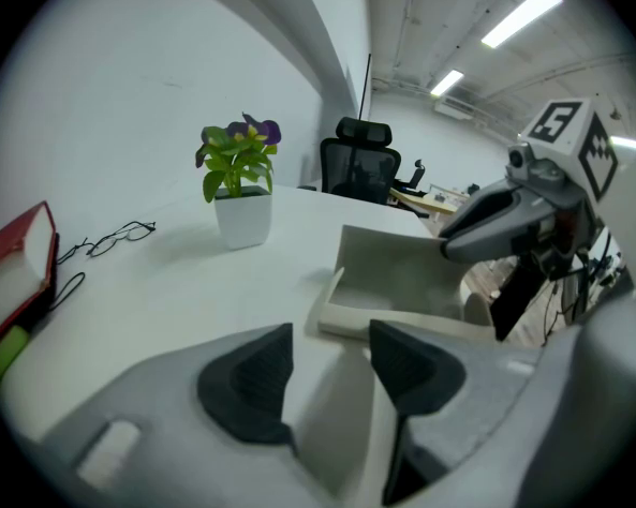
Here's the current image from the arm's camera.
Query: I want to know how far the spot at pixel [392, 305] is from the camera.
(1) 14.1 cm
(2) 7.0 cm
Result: (1)
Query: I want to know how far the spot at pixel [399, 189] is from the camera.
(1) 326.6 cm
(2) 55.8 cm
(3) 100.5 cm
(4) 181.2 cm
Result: (3)
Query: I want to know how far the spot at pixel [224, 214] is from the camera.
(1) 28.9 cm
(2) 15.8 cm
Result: (2)
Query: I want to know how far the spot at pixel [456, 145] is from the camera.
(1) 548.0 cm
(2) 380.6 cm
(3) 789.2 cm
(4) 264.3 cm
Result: (4)
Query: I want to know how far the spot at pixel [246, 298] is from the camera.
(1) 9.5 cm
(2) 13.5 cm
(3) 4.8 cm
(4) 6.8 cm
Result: (2)
